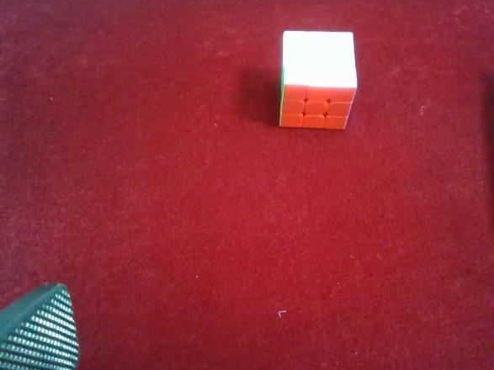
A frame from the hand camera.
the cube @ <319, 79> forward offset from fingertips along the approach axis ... 11.4 in.
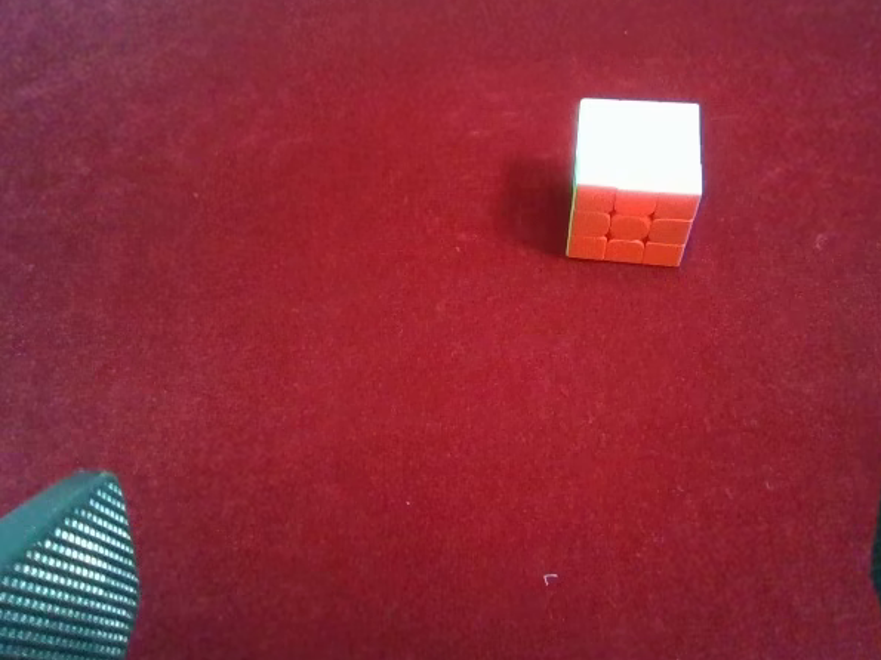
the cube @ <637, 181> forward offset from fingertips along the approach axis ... 11.4 in.
